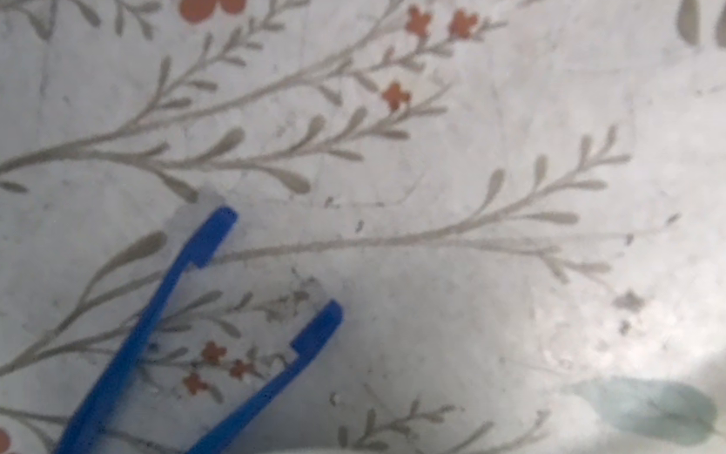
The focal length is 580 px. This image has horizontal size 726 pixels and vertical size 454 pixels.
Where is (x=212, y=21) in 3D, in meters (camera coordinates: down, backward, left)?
(-0.028, -0.088, 0.022)

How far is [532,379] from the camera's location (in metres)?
0.098

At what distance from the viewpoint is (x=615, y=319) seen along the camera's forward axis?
0.096 m

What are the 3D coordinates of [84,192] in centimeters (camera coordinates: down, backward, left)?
(-0.5, -9.2, 4.4)

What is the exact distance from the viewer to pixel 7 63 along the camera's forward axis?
0.291ft

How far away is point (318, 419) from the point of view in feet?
0.322

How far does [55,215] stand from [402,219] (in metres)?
0.056

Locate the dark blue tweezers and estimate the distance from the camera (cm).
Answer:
(116, 396), 9.5 cm

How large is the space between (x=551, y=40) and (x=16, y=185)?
0.278 feet

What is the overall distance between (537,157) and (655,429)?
0.048 m

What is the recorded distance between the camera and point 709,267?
0.095 meters

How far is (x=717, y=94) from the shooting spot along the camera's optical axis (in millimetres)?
91

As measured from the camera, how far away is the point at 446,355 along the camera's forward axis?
9.7 cm

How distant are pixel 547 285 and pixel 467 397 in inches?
0.86

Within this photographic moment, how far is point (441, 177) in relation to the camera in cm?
9.3
